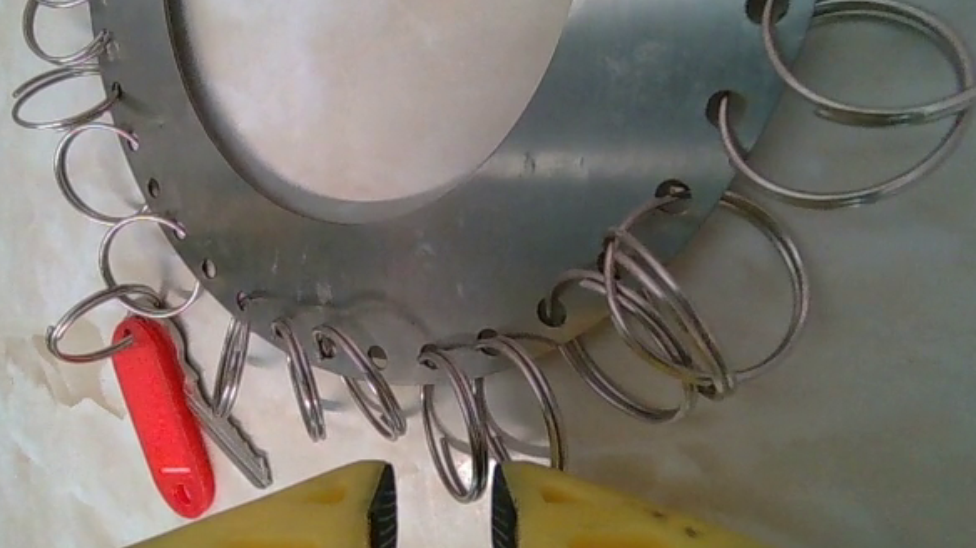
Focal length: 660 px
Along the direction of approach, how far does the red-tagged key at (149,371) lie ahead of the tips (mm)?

Still 53 mm.

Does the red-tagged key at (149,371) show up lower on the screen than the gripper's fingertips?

No.

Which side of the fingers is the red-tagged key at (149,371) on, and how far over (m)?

Something like 0.067 m to the left.

